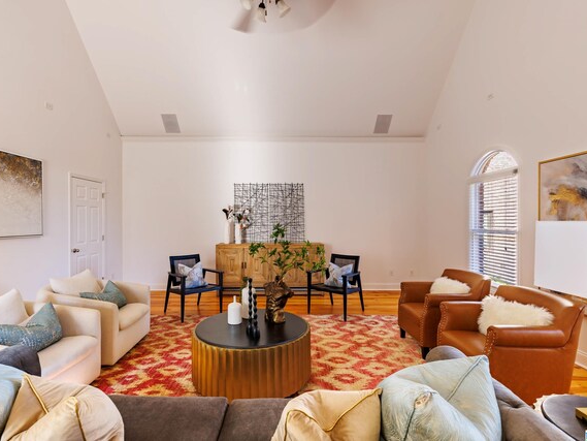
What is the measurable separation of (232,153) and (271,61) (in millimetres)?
1862

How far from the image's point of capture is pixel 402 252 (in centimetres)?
611

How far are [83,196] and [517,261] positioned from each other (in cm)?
612

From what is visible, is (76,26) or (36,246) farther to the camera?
(76,26)

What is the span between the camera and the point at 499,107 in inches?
160

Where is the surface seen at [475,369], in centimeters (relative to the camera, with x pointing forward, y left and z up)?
(125, -72, -59)

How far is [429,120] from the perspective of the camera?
5.85 m

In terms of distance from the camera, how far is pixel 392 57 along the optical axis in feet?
16.0

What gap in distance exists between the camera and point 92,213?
16.1 ft

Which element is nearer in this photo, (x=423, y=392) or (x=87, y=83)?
(x=423, y=392)

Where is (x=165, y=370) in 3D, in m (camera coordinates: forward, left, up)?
(2.81, 1.18, -1.38)

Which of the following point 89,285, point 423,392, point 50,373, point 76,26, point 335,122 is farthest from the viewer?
point 335,122

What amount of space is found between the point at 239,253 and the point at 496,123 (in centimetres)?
430

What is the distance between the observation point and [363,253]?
6.11 m

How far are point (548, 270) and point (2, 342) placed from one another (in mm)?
3319

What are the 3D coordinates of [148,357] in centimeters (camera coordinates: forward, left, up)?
(304, 146, -137)

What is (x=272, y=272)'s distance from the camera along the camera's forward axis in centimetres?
556

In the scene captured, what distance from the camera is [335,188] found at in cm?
611

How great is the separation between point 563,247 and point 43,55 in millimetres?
5422

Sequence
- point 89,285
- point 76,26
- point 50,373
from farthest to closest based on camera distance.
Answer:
point 76,26
point 89,285
point 50,373

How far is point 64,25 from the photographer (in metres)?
4.14

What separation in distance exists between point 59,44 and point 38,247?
2709 millimetres
